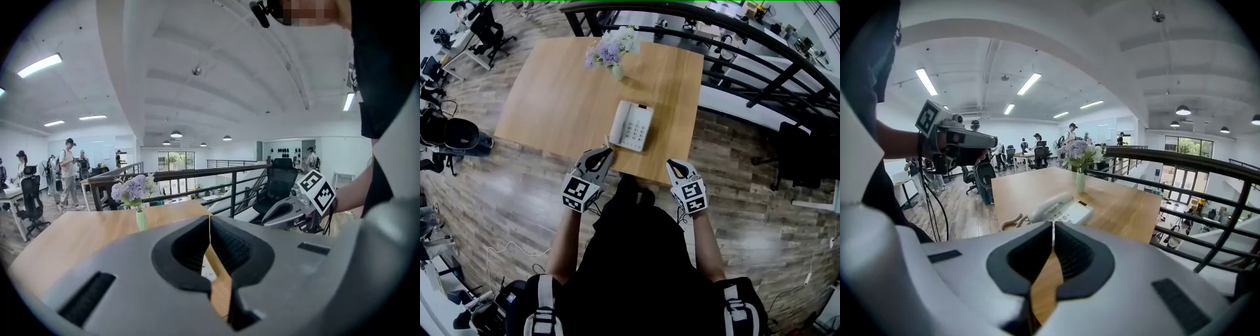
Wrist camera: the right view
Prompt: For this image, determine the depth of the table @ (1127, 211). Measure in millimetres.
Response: 383mm

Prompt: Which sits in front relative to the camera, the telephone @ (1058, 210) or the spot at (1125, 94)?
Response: the telephone @ (1058, 210)

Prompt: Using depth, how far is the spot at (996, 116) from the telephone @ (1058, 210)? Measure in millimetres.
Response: 6296mm

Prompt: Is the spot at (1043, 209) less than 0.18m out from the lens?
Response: no

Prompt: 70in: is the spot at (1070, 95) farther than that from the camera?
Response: yes

